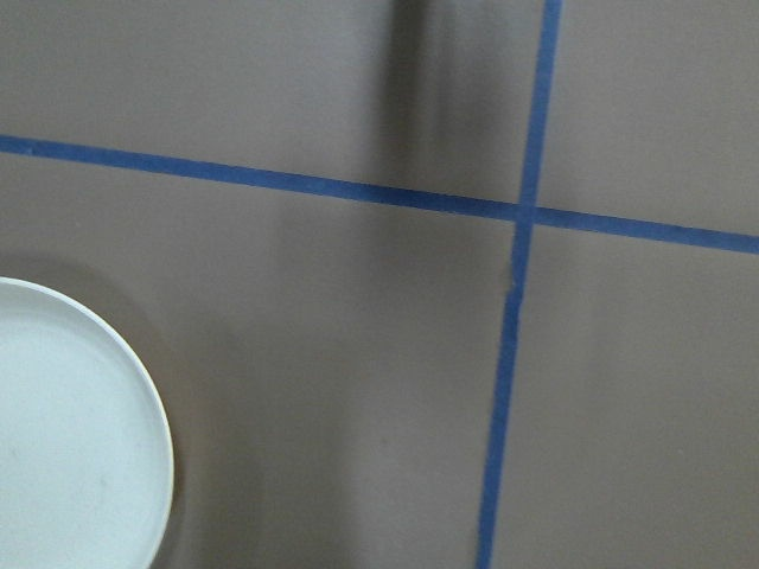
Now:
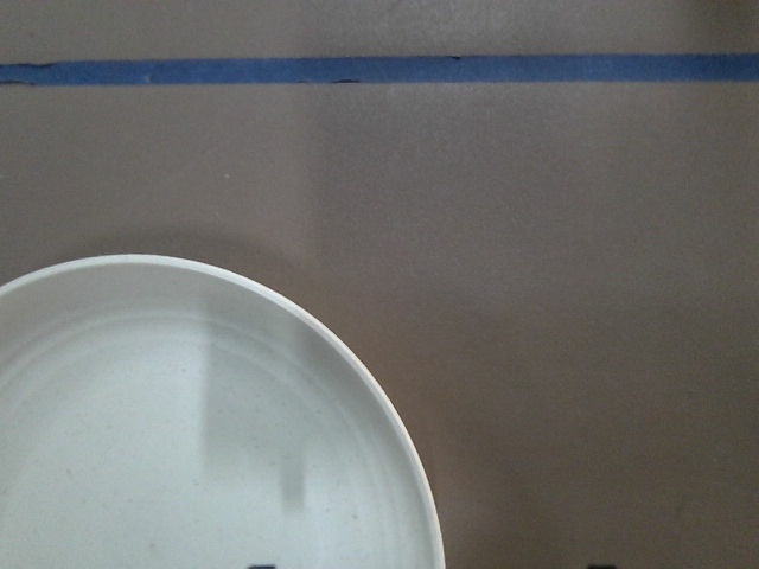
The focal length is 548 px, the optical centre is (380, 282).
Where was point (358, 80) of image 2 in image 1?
[167, 171]
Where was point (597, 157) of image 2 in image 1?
[308, 240]
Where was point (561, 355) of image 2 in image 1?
[273, 359]
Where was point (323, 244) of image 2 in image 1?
[135, 275]
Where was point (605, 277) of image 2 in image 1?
[304, 315]
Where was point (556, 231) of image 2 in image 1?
[279, 284]
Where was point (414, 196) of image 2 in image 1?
[195, 251]
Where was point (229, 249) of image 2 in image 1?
[76, 272]
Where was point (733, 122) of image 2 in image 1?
[391, 229]
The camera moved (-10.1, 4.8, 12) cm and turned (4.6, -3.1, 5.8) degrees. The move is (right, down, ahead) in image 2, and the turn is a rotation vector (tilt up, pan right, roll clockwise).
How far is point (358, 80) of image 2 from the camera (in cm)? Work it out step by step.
In image 1: (167, 171)
Lens distortion: small
Without the rotation = (167, 171) rotated by (-4.6, 3.1, -5.8) degrees = (195, 238)
Disparity in x = 195 − 358 = -163 px
Pixels from centre = 195 − 380 = -185 px
Depth = (focal length × move right − pixels from centre × move ahead) / disparity = (548 × (-10.1) − (-185) × 12) / (-163) = (-5534.8 − (-2220)) / (-163) = -3314.8 / (-163) = 20.3 cm
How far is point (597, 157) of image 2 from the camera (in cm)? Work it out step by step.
In image 1: (308, 240)
Lens distortion: small
Without the rotation = (308, 240) rotated by (-4.6, 3.1, -5.8) degrees = (336, 290)
Disparity in x = 336 − 597 = -261 px
Pixels from centre = 336 − 380 = -44 px
Depth = (focal length × move right − pixels from centre × move ahead) / disparity = (548 × (-10.1) − (-44) × 12) / (-261) = (-5534.8 − (-528)) / (-261) = -5006.8 / (-261) = 19.2 cm
